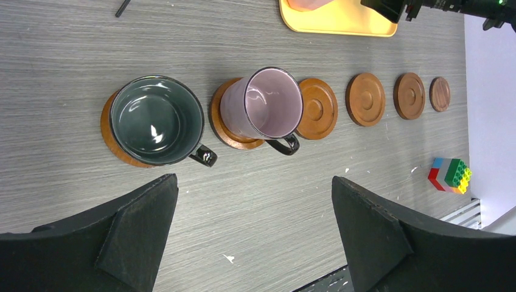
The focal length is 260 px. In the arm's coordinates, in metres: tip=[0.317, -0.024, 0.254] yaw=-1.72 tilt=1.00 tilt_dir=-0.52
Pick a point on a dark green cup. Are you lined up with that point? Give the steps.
Dark green cup: pixel (156, 115)
Spot straight below the gripper: (171, 165)
Gap right in the picture ≈ -0.023 m
Gap up in the picture ≈ 0.064 m
Picture right, in the arm's axes = (cos(yaw), sin(yaw)) = (cos(-1.72), sin(-1.72)) = (-0.149, -0.989)
Picture up, in the arm's axes = (-sin(yaw), cos(yaw)) = (0.989, -0.149)
Move = gap right * picture right + gap up * picture up = -0.023 * (-0.149, -0.989) + 0.064 * (0.989, -0.149) = (0.067, 0.013) m
Goal = tip + move = (0.317, -0.024) + (0.067, 0.013) = (0.384, -0.011) m
Length of the move = sqrt(0.067^2 + 0.013^2) = 0.068 m
Lined up (within 0.02 m)? 0.068 >= 0.02, so no
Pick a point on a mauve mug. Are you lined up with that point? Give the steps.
Mauve mug: pixel (262, 100)
Spot straight below the gripper: (171, 165)
Gap right in the picture ≈ 0.131 m
Gap up in the picture ≈ 0.098 m
Picture right, in the arm's axes = (cos(yaw), sin(yaw)) = (cos(-1.72), sin(-1.72)) = (-0.149, -0.989)
Picture up, in the arm's axes = (-sin(yaw), cos(yaw)) = (0.989, -0.149)
Move = gap right * picture right + gap up * picture up = 0.131 * (-0.149, -0.989) + 0.098 * (0.989, -0.149) = (0.077, -0.144) m
Goal = tip + move = (0.317, -0.024) + (0.077, -0.144) = (0.394, -0.168) m
Length of the move = sqrt(0.077^2 + (-0.144)^2) = 0.163 m
Lined up (within 0.02 m)? 0.163 >= 0.02, so no
